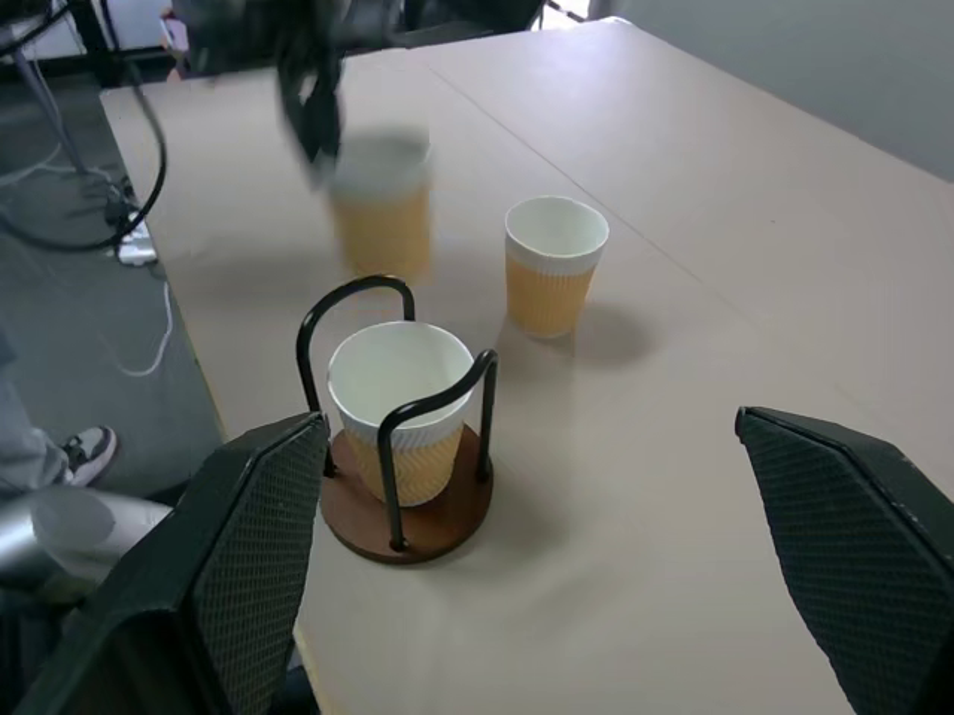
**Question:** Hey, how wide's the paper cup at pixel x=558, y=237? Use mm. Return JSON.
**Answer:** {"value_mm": 59}

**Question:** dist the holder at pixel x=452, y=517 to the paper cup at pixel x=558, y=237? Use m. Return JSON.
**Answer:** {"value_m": 0.215}

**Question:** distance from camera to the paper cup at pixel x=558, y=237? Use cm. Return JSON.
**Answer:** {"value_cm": 42.7}

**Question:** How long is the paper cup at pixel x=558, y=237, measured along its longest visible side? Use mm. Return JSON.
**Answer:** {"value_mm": 100}

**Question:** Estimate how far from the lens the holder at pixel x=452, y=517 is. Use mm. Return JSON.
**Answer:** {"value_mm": 329}

